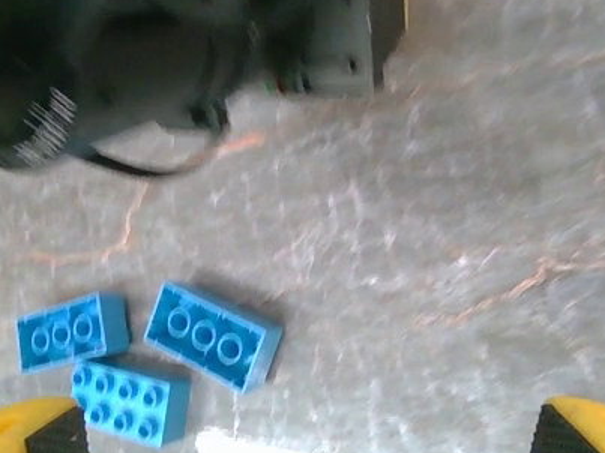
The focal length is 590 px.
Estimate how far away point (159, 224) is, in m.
0.334
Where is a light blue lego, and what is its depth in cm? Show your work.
Position in the image: (138, 405)
Opposite edges: (121, 437), (135, 369)
Size in the image = √((135 − 121)² + (437 − 369)²) = 69 px
Physical size ≈ 3.4 cm
Distance = focal length × physical size / size in the image = 590 × 3.4 / 69 = 29.1 cm
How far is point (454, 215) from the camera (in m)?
0.268
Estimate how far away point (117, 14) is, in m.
0.116
